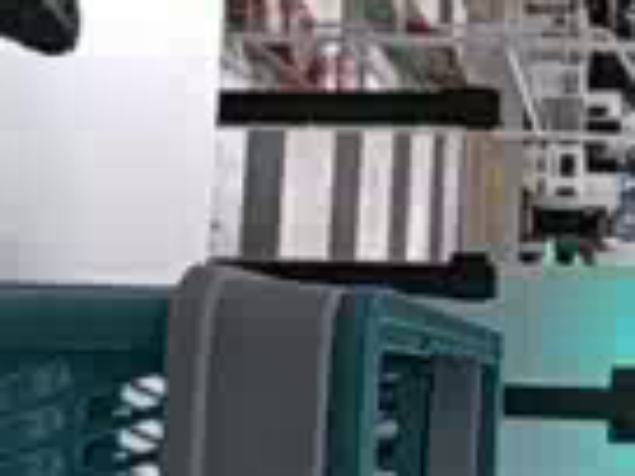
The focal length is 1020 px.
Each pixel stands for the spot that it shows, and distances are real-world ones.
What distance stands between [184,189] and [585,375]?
1.656 m

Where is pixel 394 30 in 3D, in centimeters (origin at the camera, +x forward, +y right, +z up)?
(180.2, 14.1, 36.1)

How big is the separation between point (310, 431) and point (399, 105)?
1573mm

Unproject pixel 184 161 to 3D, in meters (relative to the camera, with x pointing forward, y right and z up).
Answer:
(0.765, -0.092, 0.054)

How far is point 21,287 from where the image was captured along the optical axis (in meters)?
0.326

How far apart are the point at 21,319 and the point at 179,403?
5.9 cm

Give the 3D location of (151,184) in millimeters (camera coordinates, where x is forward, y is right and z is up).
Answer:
(717, -108, 35)

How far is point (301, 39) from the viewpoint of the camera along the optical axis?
1858mm

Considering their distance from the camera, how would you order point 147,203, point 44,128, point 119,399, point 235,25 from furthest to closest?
point 235,25 → point 147,203 → point 44,128 → point 119,399

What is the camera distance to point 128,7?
69.0 centimetres

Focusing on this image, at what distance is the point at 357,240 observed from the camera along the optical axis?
4353 mm

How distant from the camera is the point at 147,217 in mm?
707

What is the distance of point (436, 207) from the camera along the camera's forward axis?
605.7 cm

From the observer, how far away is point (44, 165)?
59.7cm

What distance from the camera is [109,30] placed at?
2.182ft

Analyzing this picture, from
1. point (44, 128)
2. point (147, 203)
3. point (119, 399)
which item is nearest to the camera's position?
point (119, 399)

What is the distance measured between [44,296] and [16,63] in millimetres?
291

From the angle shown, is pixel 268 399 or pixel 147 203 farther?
pixel 147 203

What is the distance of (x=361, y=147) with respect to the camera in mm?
4461

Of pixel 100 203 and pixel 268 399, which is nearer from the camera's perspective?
pixel 268 399

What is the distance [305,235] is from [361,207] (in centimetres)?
77.2
